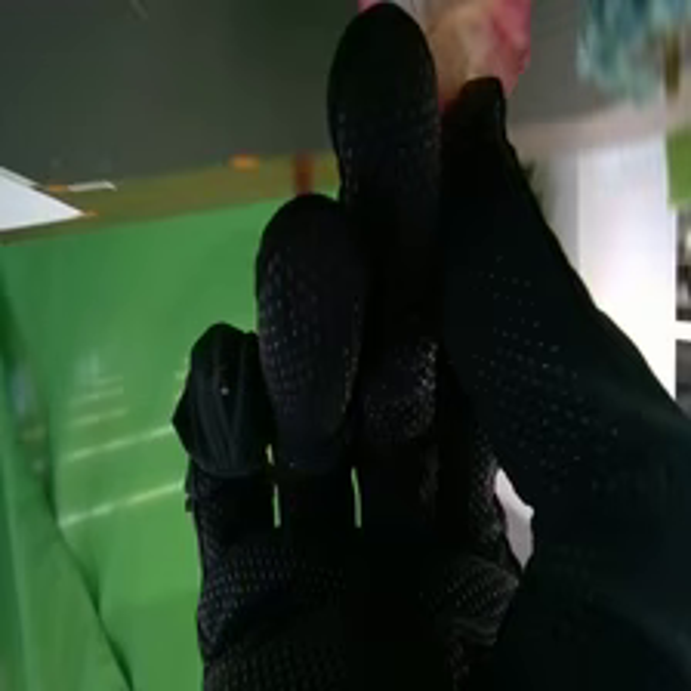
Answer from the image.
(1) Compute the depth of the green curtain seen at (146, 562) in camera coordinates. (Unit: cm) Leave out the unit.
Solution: 109.4
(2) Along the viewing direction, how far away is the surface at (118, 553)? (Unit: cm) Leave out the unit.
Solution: 107.1
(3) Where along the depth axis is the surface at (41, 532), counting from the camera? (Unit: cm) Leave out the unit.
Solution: 105.9
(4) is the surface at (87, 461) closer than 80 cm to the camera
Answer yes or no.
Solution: no
